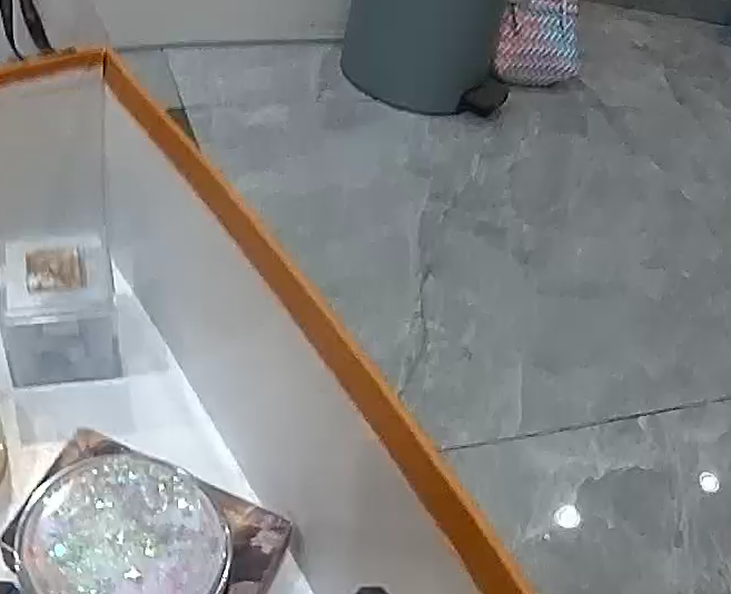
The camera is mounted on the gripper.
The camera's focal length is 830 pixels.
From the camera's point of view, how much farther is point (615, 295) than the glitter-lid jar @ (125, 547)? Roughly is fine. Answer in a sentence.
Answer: The additional distance from the camera to point (615, 295), beyond the glitter-lid jar @ (125, 547), is 87 centimetres.
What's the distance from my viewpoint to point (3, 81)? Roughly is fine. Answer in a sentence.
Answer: Looking through the camera, point (3, 81) is about 29 centimetres away.
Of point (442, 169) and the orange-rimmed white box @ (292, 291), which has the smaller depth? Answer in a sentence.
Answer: Between point (442, 169) and the orange-rimmed white box @ (292, 291), the one that comes first in depth is the orange-rimmed white box @ (292, 291).
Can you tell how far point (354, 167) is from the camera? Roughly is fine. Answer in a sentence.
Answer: In camera coordinates, point (354, 167) has a depth of 118 centimetres.
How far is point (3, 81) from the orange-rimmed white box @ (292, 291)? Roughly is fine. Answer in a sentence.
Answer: The Euclidean distance from point (3, 81) to the orange-rimmed white box @ (292, 291) measures 15 centimetres.
